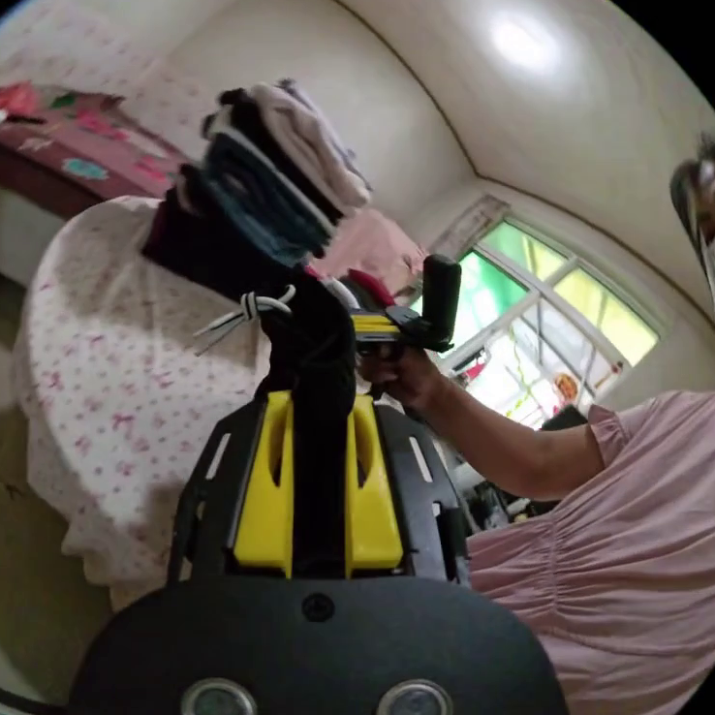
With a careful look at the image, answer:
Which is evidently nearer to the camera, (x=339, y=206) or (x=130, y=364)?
(x=130, y=364)

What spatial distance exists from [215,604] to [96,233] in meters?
0.713

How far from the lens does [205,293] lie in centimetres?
60.6

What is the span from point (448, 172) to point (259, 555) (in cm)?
384.2

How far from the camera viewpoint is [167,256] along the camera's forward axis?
508 millimetres

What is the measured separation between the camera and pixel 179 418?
337 mm

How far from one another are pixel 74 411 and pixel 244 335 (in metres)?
0.441

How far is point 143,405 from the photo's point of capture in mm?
297

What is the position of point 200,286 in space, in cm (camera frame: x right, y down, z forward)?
(-38.5, -19.1, 60.3)

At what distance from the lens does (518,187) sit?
242.4 centimetres

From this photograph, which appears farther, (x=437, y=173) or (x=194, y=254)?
(x=437, y=173)

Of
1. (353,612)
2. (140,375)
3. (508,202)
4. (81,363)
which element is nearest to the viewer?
(353,612)

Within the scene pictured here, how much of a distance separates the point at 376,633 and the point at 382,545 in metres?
0.025

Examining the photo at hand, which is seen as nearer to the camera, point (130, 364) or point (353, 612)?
point (353, 612)

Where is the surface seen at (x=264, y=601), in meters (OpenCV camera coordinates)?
(-0.017, 0.048, 0.038)

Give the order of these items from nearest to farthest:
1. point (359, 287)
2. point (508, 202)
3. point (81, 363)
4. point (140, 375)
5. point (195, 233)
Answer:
point (81, 363) → point (140, 375) → point (195, 233) → point (359, 287) → point (508, 202)

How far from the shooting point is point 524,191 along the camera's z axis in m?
2.394

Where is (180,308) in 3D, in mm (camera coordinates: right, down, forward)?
(-364, -114, 494)

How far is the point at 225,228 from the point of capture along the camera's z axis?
523mm

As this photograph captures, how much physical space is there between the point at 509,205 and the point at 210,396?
128.44 inches

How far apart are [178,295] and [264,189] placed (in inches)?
11.48

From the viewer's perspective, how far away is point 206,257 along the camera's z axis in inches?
22.00

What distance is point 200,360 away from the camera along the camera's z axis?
0.450 metres
